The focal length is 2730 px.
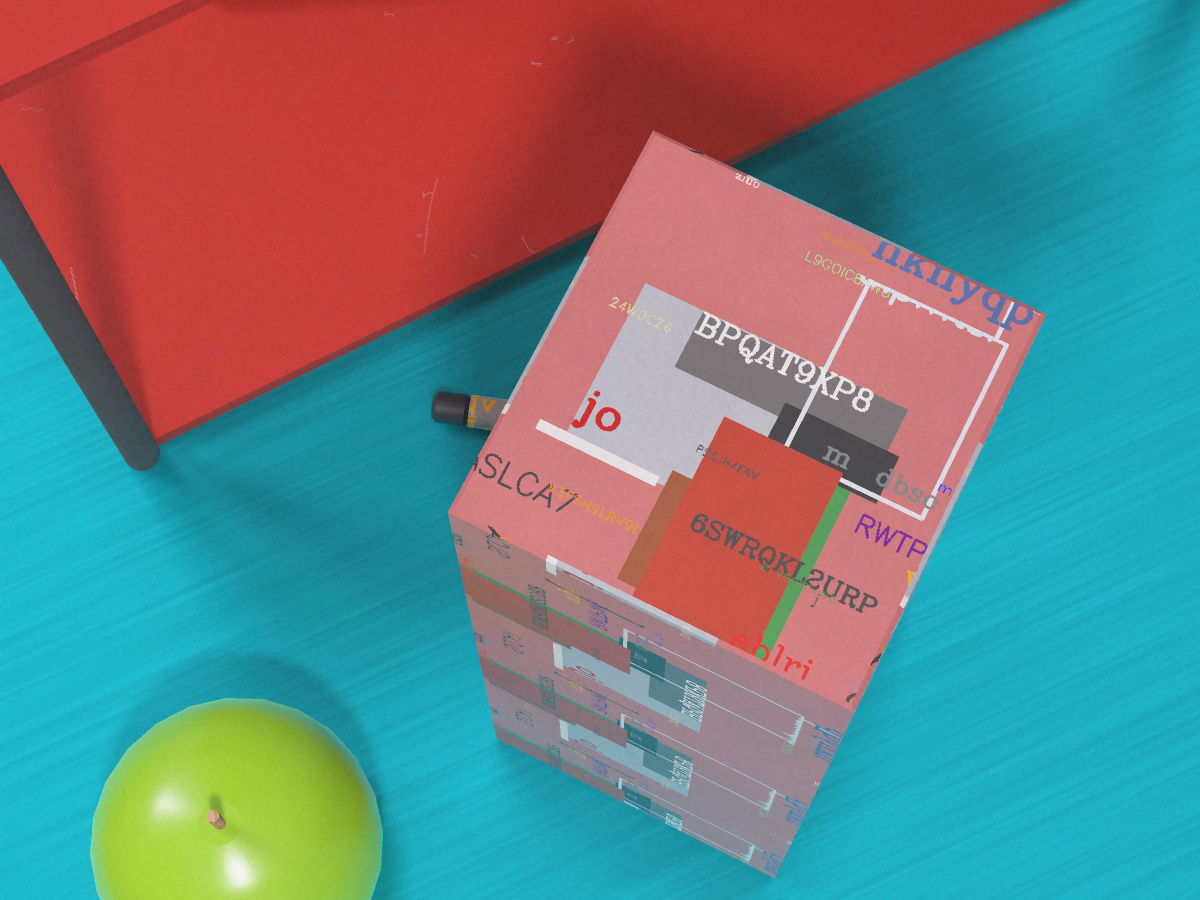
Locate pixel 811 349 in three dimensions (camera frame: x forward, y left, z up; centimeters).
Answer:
(42.3, -3.3, 1.6)

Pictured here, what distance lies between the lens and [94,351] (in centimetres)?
54.6

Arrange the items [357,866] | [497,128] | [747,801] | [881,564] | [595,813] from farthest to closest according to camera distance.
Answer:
[497,128] > [595,813] > [357,866] > [747,801] > [881,564]

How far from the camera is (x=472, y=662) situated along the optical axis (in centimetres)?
61.1

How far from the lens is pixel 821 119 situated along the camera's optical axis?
64.5 centimetres

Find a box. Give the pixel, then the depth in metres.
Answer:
[722, 494], 0.416 metres

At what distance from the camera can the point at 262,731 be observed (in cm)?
55.7

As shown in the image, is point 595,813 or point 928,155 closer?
point 595,813

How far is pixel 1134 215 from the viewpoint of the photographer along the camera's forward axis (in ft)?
2.100

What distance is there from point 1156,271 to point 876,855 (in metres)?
0.152

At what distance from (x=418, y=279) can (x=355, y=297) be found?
0.015m

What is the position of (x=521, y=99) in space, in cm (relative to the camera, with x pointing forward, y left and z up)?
(64.3, 1.8, 8.2)

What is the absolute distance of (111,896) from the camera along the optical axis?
1.822 ft

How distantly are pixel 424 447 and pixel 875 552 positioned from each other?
0.227 meters

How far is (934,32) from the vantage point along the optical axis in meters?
0.647

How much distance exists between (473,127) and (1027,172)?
13.1 centimetres

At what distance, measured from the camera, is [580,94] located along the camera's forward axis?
2.110 ft

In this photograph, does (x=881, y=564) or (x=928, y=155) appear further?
(x=928, y=155)
